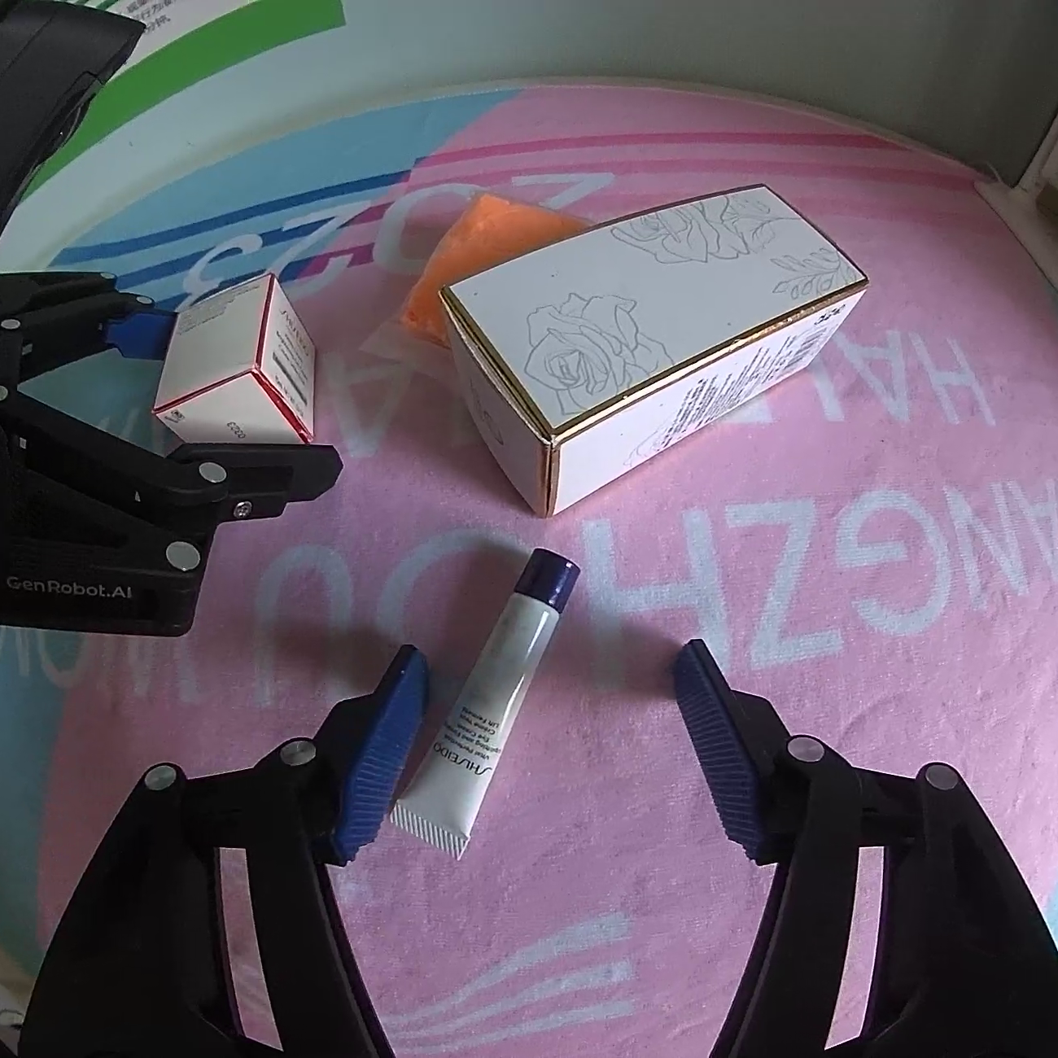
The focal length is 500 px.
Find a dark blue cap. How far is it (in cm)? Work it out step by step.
Position in the image: (548, 579)
Edge pixels: (525, 567), (571, 589)
Apparent size = sqrt((571 - 525)^2 + (589 - 567)^2) = 51 px
Real size ≈ 1.2 cm
Depth = focal length * real size / apparent size = 500 * 1.2 / 51 = 11.8 cm
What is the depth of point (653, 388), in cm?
9.5
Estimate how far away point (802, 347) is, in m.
0.128
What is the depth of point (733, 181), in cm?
20.0
